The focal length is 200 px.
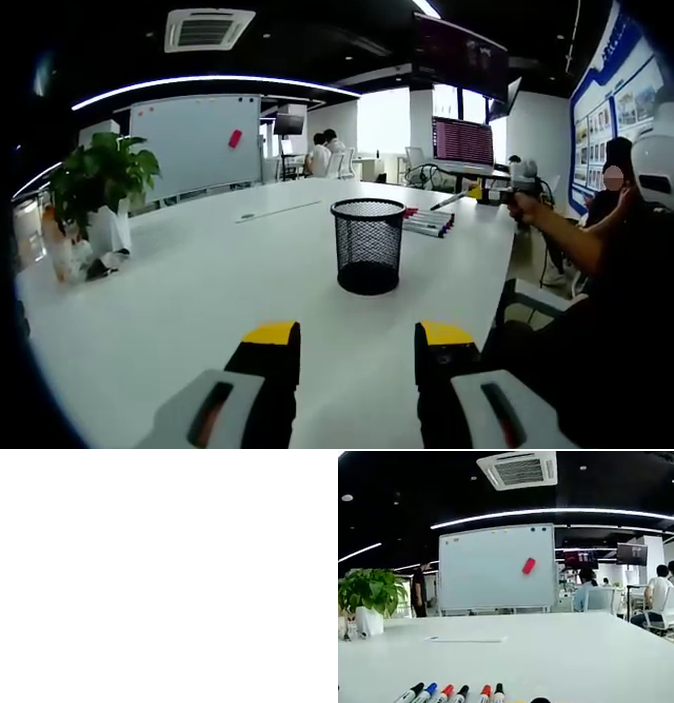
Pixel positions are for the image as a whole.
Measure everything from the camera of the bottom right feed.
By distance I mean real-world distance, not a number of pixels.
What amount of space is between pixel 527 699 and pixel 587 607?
252.5 centimetres

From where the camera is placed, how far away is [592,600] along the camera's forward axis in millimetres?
2512

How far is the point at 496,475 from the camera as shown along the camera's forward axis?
2589 mm

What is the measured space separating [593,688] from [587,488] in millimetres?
3787

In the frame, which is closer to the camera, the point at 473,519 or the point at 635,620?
the point at 635,620

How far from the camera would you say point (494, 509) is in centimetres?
419.1

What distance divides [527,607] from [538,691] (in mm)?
1175

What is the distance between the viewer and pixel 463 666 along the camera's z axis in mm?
366

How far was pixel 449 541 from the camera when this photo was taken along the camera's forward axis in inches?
62.29

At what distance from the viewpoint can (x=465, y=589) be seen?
1528 mm

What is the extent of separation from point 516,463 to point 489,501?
1586mm

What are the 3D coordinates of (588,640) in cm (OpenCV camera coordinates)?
(21.9, 16.6, 48.9)

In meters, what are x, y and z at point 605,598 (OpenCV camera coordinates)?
(1.330, 0.253, 2.479)

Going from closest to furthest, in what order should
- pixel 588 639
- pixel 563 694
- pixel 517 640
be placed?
pixel 563 694 → pixel 588 639 → pixel 517 640

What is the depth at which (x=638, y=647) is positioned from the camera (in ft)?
1.23

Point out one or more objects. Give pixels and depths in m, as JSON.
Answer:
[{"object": "whiteboard", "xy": [496, 567], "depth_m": 1.476}]

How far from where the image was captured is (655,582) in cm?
243.3

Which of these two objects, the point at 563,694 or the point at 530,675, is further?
the point at 530,675
